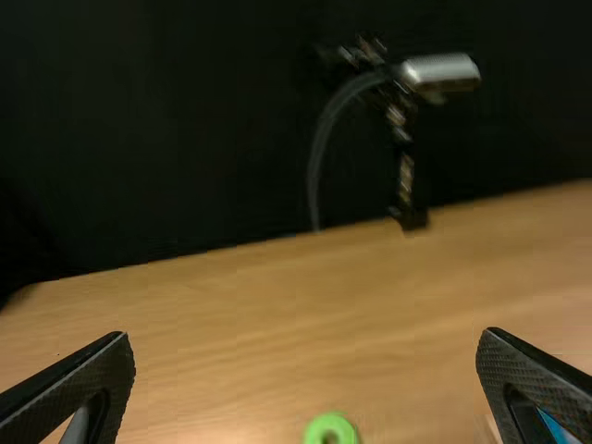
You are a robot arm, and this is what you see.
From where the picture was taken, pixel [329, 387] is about 16 in away.
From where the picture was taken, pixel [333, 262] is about 22 in away.
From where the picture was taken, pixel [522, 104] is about 27 in away.
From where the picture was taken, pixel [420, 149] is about 28 in away.
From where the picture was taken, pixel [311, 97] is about 25 in away.
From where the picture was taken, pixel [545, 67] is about 26 in away.
